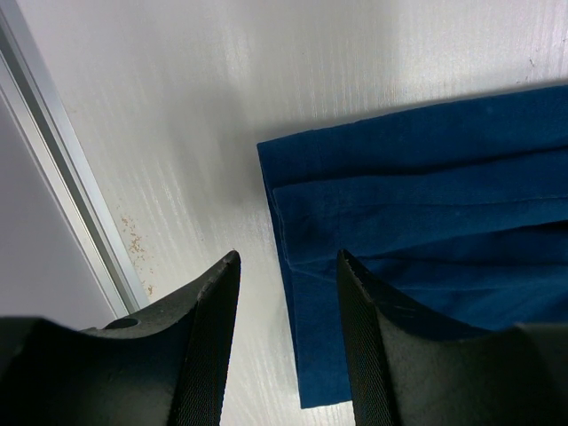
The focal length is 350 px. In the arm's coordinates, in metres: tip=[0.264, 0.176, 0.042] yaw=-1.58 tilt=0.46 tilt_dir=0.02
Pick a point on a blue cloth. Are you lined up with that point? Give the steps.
Blue cloth: pixel (446, 194)
Spot straight below the gripper: (285, 242)
Offset right in the picture ≈ 0.075 m
Offset up in the picture ≈ 0.022 m
Picture right, in the arm's axes = (cos(yaw), sin(yaw)) = (cos(-1.58), sin(-1.58)) = (-0.009, -1.000)
Picture up, in the arm's axes = (-sin(yaw), cos(yaw)) = (1.000, -0.009)
Move = offset right × picture right + offset up × picture up = 0.075 × (-0.009, -1.000) + 0.022 × (1.000, -0.009) = (0.021, -0.075) m
Target = tip + move = (0.264, 0.176) + (0.021, -0.075) = (0.285, 0.101) m
Distance to move = √(0.021² + (-0.075)²) = 0.078 m
Lined up (within 0.02 m)? 0.078 ≥ 0.02, so no
